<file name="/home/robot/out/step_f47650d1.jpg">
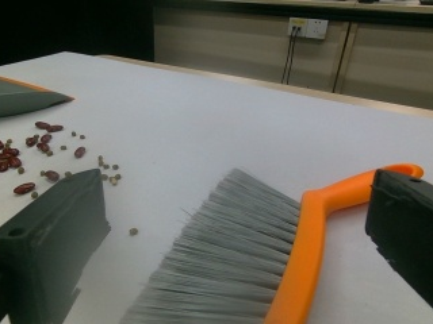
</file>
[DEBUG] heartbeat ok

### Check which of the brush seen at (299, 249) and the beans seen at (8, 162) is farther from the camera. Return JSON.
{"result": "beans"}

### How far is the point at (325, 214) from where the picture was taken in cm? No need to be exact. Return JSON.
{"result_cm": 19}

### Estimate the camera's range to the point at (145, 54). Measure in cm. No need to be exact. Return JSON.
{"result_cm": 134}

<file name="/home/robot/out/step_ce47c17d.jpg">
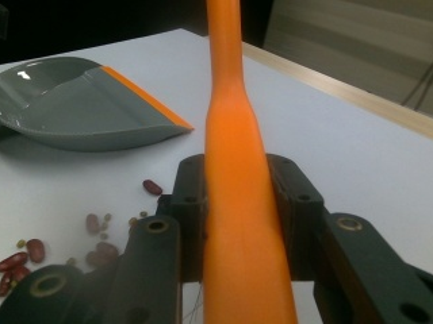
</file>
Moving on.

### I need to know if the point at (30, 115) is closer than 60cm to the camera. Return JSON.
{"result": true}

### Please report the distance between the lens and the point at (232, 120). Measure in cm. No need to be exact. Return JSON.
{"result_cm": 10}

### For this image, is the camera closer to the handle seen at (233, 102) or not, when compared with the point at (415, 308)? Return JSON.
{"result": false}

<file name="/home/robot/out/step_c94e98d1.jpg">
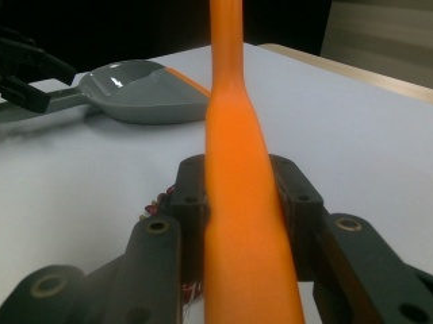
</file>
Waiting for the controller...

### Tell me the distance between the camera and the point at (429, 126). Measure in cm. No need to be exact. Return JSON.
{"result_cm": 30}

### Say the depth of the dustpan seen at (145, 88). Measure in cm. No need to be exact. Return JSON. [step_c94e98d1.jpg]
{"result_cm": 40}

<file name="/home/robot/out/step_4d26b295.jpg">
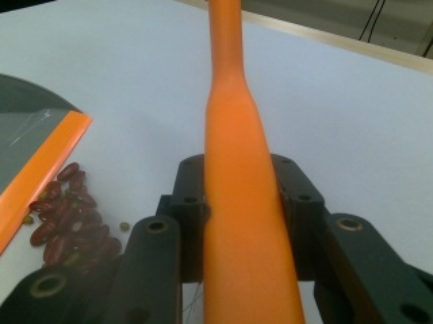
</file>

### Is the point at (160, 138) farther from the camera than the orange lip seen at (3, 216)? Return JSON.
{"result": true}

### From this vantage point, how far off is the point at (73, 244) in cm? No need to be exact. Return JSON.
{"result_cm": 14}

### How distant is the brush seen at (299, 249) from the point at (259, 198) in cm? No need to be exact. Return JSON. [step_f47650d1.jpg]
{"result_cm": 7}

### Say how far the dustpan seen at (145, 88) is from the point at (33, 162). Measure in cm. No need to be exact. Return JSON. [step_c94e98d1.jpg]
{"result_cm": 18}

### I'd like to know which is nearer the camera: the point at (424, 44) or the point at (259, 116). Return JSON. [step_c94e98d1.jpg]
{"result": "point at (259, 116)"}

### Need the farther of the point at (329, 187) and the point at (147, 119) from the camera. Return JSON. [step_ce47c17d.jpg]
{"result": "point at (147, 119)"}

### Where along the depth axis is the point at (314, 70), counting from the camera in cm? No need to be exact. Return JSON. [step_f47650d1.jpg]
{"result_cm": 142}

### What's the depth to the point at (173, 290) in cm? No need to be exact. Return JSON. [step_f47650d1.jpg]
{"result_cm": 15}

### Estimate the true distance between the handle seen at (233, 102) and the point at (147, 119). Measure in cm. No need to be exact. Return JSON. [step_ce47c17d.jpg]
{"result_cm": 20}

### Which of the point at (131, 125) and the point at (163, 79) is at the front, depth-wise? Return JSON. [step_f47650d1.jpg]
{"result": "point at (131, 125)"}

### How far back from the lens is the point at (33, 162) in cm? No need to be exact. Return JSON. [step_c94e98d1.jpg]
{"result_cm": 27}

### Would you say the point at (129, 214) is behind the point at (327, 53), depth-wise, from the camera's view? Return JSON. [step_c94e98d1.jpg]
{"result": false}

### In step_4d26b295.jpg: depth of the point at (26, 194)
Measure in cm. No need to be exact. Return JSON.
{"result_cm": 16}

